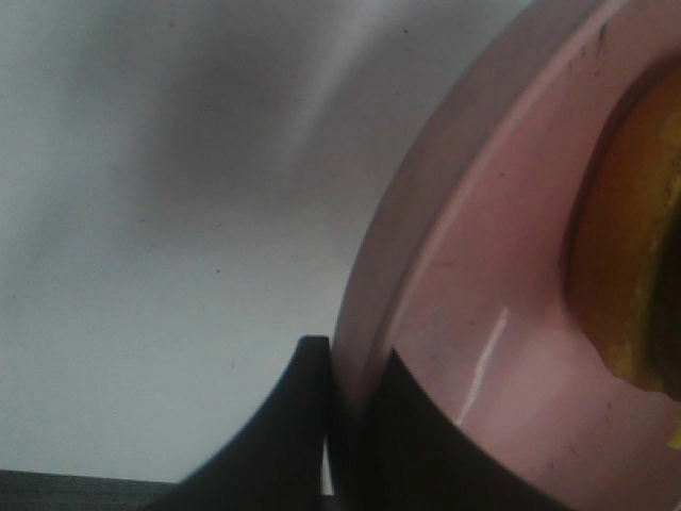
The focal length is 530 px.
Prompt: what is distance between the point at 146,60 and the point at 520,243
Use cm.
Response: 12.5 centimeters.

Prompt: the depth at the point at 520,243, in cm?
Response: 12.2 centimeters.

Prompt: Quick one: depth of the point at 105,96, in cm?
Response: 16.5 centimeters.

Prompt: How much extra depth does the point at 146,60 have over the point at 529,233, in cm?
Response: 4.5 centimeters.

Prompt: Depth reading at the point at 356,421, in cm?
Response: 8.8 centimeters.

